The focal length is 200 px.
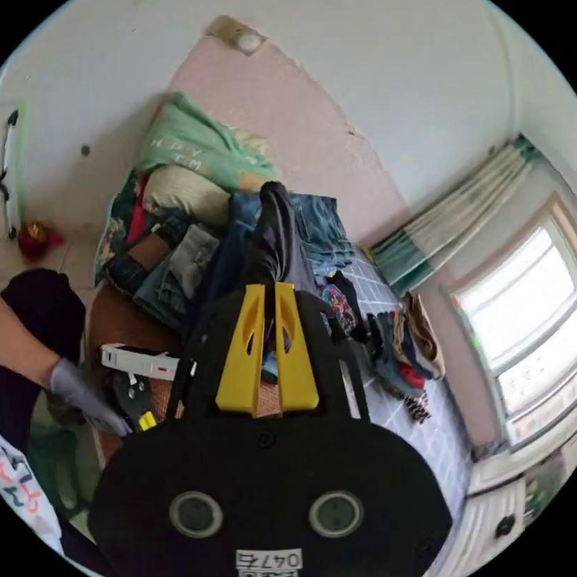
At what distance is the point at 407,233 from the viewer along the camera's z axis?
7.344 ft

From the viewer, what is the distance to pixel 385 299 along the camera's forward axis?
1.932m

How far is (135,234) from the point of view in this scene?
58.2cm

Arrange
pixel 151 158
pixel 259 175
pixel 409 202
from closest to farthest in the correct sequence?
pixel 151 158 → pixel 259 175 → pixel 409 202

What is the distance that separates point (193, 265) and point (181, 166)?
1.658 ft

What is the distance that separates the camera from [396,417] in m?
0.984

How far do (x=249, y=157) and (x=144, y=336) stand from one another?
952 millimetres

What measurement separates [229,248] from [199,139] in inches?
23.52

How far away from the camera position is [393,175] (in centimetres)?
152.7

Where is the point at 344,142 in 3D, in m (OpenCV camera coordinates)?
(0.408, -1.031, 1.149)

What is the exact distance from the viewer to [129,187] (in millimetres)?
664

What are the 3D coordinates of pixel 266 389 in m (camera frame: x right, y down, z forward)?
(-0.071, 0.339, 0.609)

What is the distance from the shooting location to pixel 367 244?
246.6 cm

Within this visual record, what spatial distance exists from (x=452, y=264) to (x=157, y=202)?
10.154ft

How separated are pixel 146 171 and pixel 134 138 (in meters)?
0.254

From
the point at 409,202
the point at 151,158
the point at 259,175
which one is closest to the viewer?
the point at 151,158

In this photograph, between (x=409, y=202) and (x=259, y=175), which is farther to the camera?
(x=409, y=202)

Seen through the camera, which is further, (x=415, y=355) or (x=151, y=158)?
(x=415, y=355)

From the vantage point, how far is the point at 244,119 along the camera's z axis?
2.770 feet

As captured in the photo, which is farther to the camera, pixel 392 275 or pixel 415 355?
pixel 392 275

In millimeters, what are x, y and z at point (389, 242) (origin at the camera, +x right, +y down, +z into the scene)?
(1346, -612, 2394)

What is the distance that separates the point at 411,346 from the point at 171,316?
1.148 metres

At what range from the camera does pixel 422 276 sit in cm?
216.4
